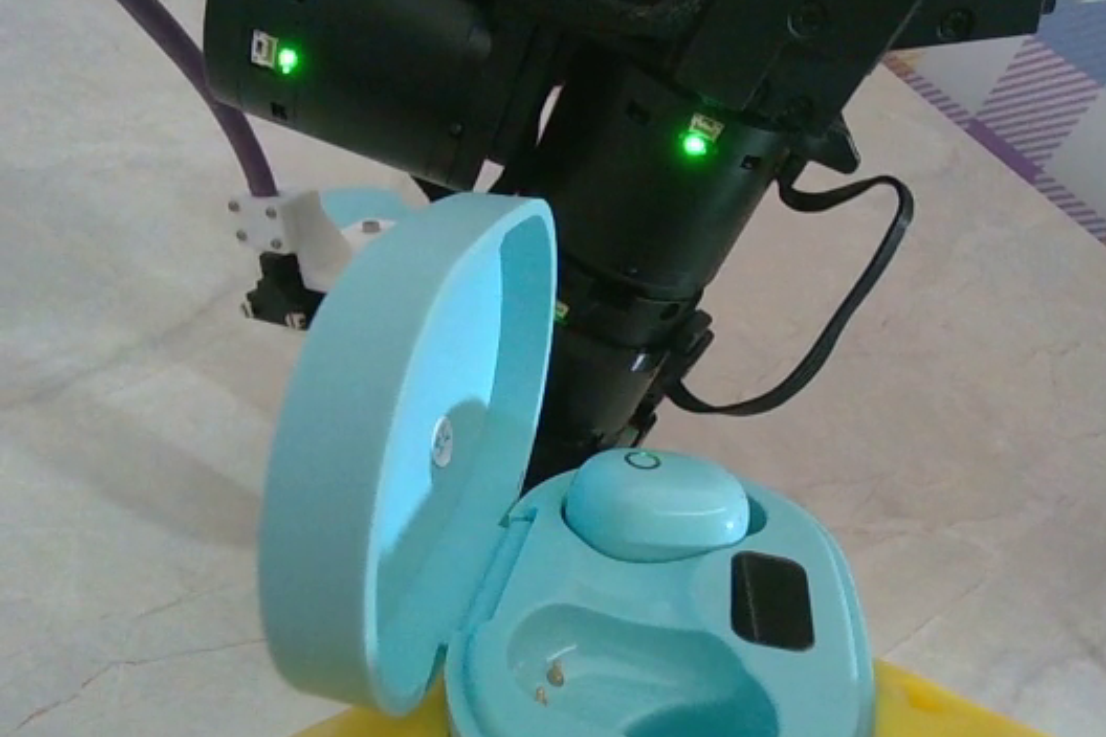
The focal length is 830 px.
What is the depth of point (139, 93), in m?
0.439
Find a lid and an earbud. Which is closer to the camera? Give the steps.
Lid: at (338, 616), depth ≈ 5.8 cm
Earbud: at (639, 505), depth ≈ 8.9 cm
Comparison: 5.8 < 8.9
Answer: lid
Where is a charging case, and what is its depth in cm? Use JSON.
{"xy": [658, 719], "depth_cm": 7.5}
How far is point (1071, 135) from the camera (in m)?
0.762
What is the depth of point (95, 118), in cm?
41.7
